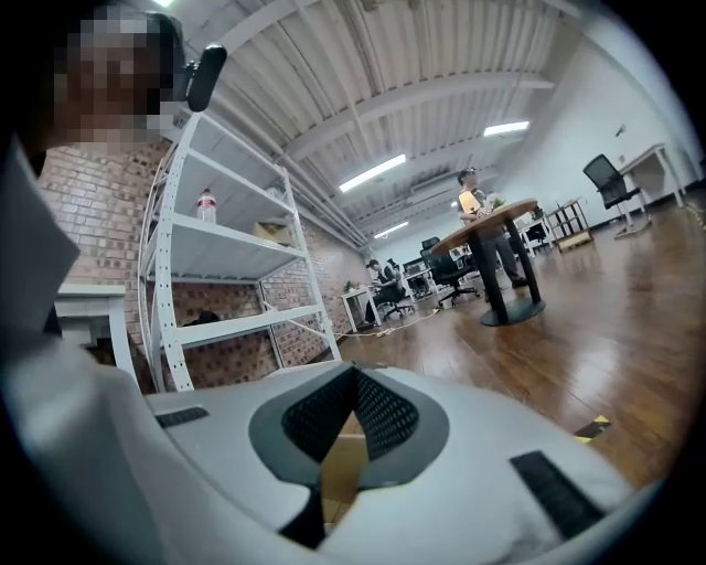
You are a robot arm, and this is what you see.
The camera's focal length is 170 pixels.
By what amount is the point at <281, 161> deeper than the point at <217, 356> in feet?

4 feet

Please tell me the depth of the point at <380, 171> as seen from the camera. Measure in feet.

8 feet

What's the distance to the point at <235, 308> from the camera position in feet?

4 feet

Which of these two is further from the camera: the round table located at <499, 213>, the point at <488, 155>?

the point at <488, 155>

Tell me the distance between the round table located at <499, 213> and the point at <380, 171>. Measure in feet.

7 feet

